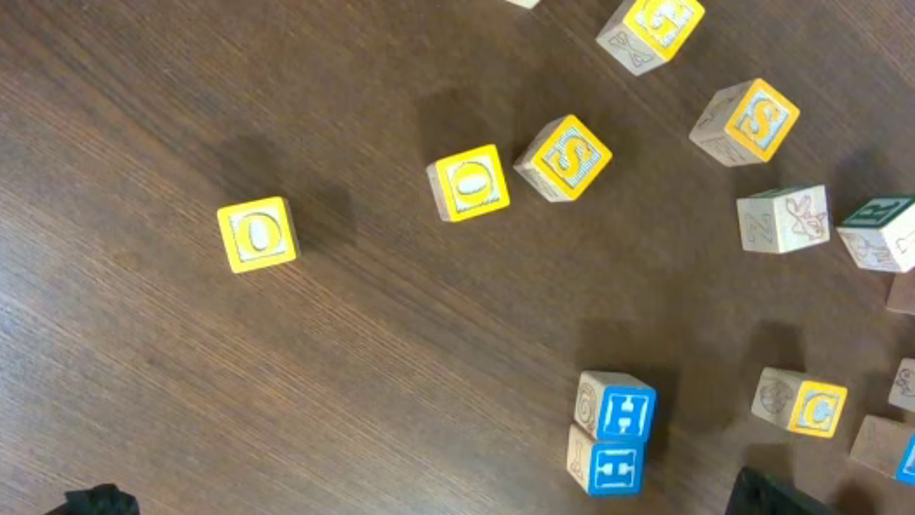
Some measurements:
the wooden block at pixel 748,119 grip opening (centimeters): 4
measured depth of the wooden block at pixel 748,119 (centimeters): 28
